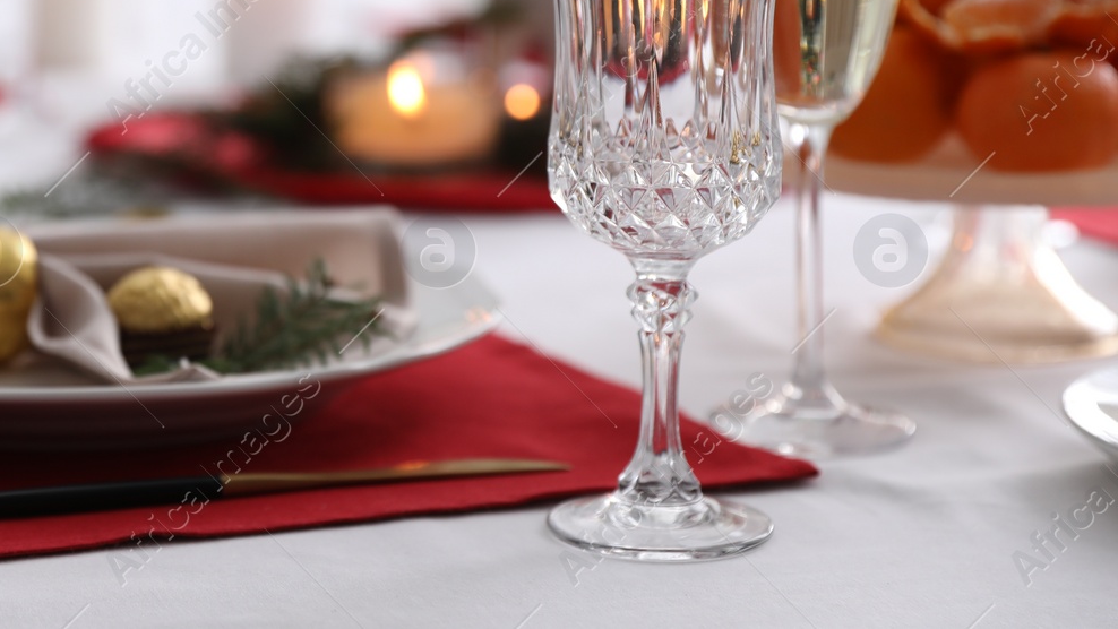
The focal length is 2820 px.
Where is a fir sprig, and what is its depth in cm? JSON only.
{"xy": [299, 327], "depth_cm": 92.9}
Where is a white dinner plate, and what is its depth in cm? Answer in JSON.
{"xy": [157, 407], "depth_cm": 88.1}
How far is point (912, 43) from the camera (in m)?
1.004
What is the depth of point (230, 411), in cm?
88.8
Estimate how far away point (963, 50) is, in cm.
99.5
